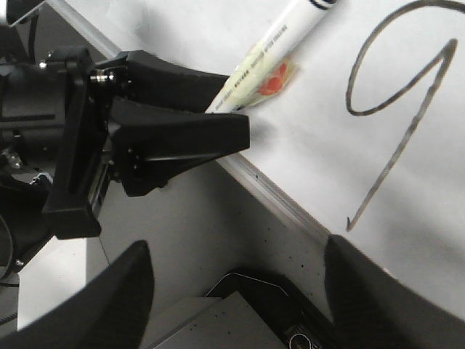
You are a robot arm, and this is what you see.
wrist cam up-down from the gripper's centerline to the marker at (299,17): 3.0 in up
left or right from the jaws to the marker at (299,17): right
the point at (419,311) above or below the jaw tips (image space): below
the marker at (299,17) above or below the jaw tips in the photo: above
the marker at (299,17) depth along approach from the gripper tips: 3.3 in
